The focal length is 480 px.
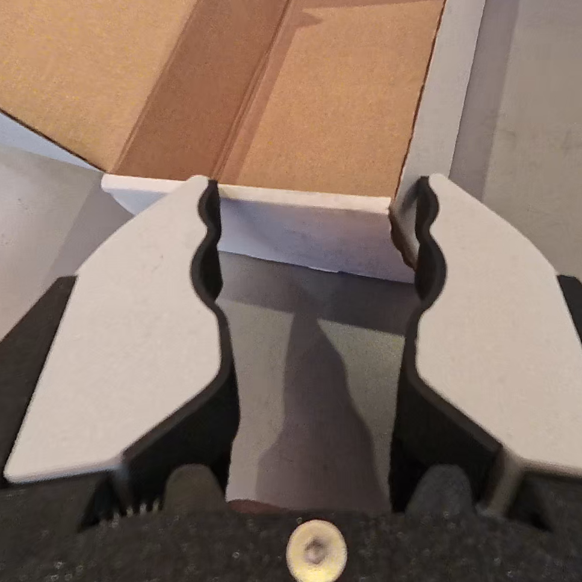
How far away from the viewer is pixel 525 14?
0.587ft

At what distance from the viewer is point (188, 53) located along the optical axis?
0.18 m

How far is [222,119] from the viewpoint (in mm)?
204

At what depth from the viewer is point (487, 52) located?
181mm

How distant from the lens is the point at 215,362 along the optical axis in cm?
7.7

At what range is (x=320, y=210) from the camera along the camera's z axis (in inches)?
4.98
